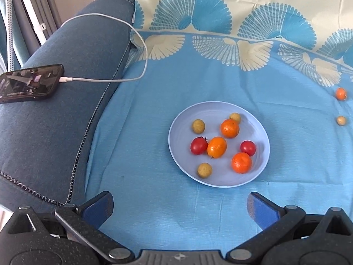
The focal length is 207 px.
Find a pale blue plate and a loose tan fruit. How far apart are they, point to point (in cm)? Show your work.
Pale blue plate: pixel (259, 136), depth: about 38.9 cm
Loose tan fruit: pixel (341, 120), depth: about 41.9 cm
Offset across the image: about 26.7 cm
Depth offset = 41.9 - 38.9 = 3.0 cm
Straight-line distance = sqrt(offset across the image^2 + depth offset^2) = sqrt(26.7^2 + 3.0^2) = 26.9 cm
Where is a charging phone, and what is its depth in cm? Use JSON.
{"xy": [26, 88], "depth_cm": 25.6}
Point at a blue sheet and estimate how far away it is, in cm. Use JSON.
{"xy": [146, 208], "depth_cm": 32.7}
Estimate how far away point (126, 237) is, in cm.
30.1
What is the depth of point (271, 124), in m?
0.427
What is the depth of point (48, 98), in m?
0.271
